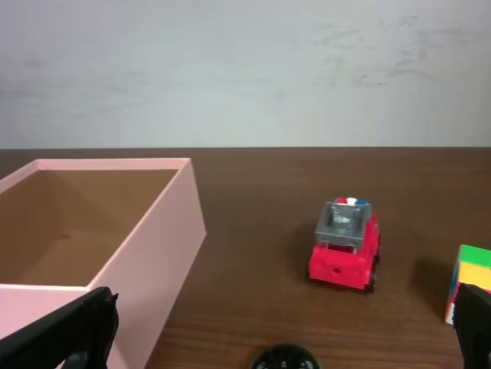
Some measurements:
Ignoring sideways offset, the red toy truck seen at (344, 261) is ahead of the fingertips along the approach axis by 16.3 centimeters.
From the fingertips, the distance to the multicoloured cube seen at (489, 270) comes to 24.0 centimeters.
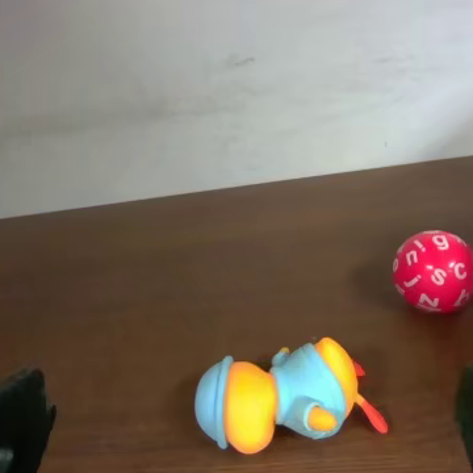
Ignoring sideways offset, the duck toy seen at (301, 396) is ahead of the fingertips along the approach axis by 11.2 centimeters.
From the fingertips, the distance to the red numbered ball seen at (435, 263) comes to 26.0 centimeters.
